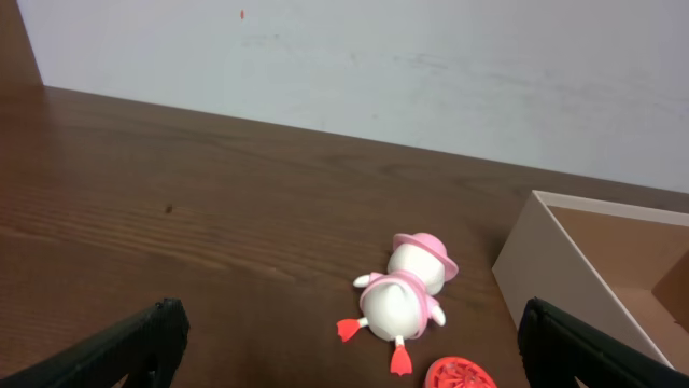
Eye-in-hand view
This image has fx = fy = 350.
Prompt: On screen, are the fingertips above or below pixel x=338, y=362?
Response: Above

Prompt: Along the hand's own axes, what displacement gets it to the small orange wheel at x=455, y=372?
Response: 77 mm right, 146 mm down, 93 mm forward

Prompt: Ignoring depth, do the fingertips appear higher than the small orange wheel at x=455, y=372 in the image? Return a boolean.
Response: True

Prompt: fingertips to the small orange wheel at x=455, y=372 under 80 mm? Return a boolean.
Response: False

